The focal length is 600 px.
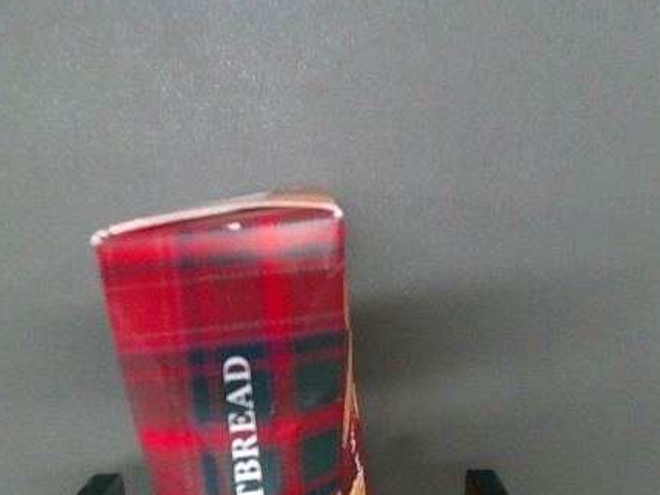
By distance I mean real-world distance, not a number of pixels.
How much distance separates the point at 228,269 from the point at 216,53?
0.392 ft

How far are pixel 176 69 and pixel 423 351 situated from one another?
0.414ft

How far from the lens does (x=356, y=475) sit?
0.20 metres

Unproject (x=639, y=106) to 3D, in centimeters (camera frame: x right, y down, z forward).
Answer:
(10.6, -4.8, 20.7)

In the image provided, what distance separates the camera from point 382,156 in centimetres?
20.3

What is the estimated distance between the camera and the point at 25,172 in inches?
7.74

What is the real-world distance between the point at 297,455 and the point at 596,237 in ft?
0.50

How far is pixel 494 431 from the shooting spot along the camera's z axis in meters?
0.21

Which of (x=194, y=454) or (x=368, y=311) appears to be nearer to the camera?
(x=194, y=454)

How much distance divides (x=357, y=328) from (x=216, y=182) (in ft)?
0.23

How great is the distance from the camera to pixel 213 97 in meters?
0.20

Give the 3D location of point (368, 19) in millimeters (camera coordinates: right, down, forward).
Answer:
(13, -74, 199)

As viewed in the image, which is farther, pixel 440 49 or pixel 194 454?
pixel 440 49

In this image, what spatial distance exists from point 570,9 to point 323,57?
3.29 inches

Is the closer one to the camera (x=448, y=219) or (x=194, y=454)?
(x=194, y=454)

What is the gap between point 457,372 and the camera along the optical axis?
211 millimetres

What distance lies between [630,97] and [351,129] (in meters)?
0.10

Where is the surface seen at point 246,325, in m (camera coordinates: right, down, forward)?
(-0.014, 0.013, 0.100)

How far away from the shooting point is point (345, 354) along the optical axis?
0.11 metres

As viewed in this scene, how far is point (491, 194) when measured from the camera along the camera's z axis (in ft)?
0.68

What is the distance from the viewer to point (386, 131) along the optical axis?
202 millimetres
